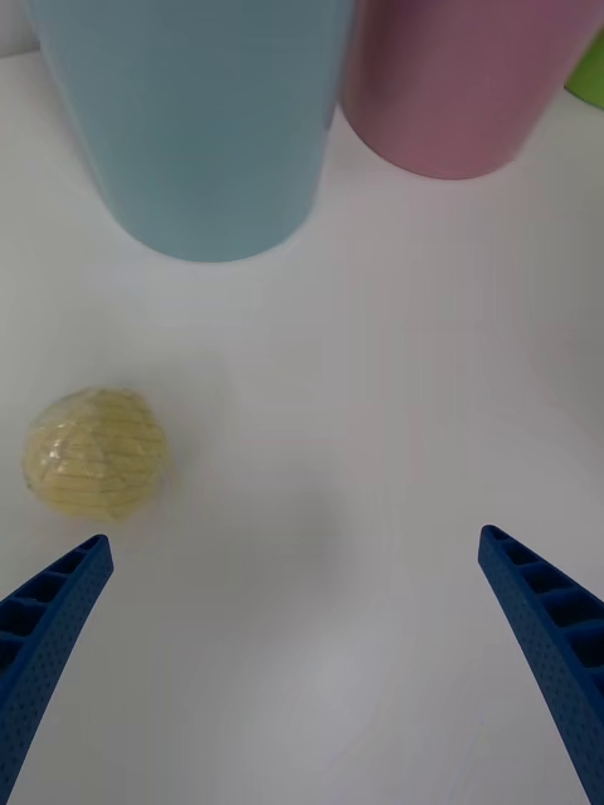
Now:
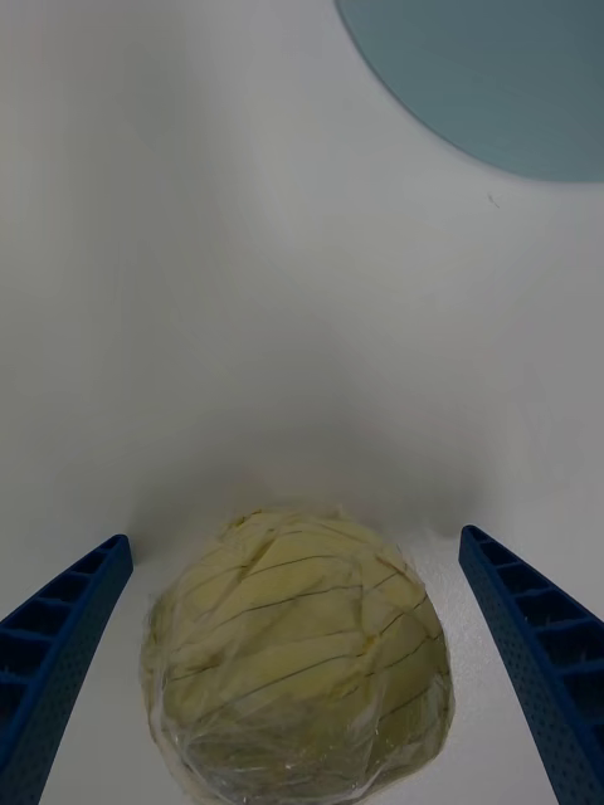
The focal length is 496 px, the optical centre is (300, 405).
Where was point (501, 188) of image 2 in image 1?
[192, 268]
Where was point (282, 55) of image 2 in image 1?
[86, 234]
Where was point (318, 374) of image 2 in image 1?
[112, 357]
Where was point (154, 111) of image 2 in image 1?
[28, 263]
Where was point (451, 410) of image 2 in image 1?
[180, 362]
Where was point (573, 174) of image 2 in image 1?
[224, 257]
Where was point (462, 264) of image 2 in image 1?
[177, 300]
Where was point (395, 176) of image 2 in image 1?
[142, 271]
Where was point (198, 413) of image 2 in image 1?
[52, 383]
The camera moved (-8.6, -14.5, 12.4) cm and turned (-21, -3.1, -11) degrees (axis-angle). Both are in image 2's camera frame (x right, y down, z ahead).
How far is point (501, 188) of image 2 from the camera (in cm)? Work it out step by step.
In image 1: (192, 268)
Lens distortion: small
Corrected for the turn = (192, 268) rotated by (21, 3.1, 11) degrees = (254, 22)
Shift in x = 254 - 501 = -247 px
Pixels from centre = 254 - 300 = -46 px
Depth = (focal length · move right - pixels from centre · move ahead) / shift = (496 · (-8.6) - (-46) · 12.4) / (-247) = (-4265.6 - (-570.4)) / (-247) = -3695.2 / (-247) = 15.0 cm
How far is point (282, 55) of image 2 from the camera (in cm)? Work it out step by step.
In image 1: (86, 234)
Lens distortion: small
Corrected for the turn = (86, 234) rotated by (21, 3.1, 11) degrees = (133, -52)
Shift in x = 133 - 282 = -149 px
Pixels from centre = 133 - 300 = -167 px
Depth = (focal length · move right - pixels from centre · move ahead) / shift = (496 · (-8.6) - (-167) · 12.4) / (-149) = (-4265.6 - (-2070.8)) / (-149) = -2194.8 / (-149) = 14.7 cm
